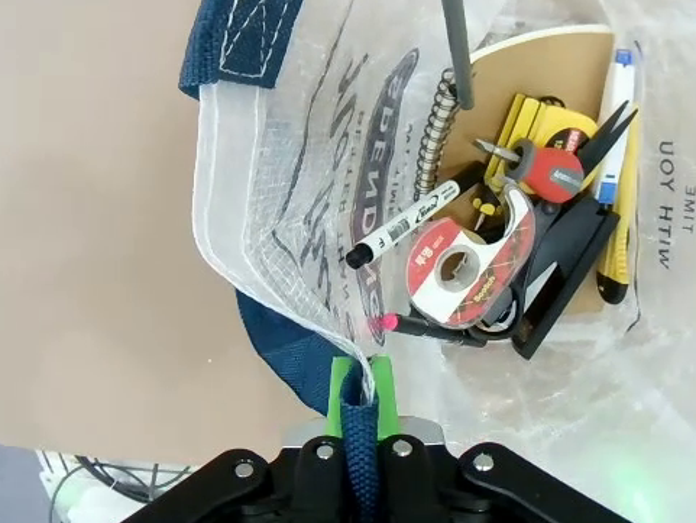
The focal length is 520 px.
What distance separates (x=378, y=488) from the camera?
0.109 metres

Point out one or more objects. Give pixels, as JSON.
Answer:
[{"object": "screwdriver", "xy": [539, 167]}, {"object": "tape roll", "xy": [465, 262]}, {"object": "pen", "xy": [621, 87]}, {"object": "marker", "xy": [410, 220]}]

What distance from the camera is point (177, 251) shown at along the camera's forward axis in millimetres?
357

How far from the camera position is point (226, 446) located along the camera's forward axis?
40.6cm

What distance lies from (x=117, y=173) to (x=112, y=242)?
50 millimetres

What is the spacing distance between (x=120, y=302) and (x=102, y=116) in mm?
135

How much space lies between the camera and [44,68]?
0.310 metres

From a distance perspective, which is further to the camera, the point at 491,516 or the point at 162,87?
the point at 162,87

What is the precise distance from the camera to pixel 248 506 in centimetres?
9.7

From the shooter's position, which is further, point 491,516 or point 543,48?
point 543,48

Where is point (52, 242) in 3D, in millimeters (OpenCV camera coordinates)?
(-219, -15, 348)

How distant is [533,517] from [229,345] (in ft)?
1.043

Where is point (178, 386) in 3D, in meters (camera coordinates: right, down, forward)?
(-0.133, 0.096, 0.388)

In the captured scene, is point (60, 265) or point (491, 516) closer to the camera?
point (491, 516)

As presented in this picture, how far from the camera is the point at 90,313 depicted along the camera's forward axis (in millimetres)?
366

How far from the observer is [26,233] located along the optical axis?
345 mm

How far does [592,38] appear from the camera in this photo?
0.314 m

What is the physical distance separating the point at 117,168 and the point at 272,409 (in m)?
0.214
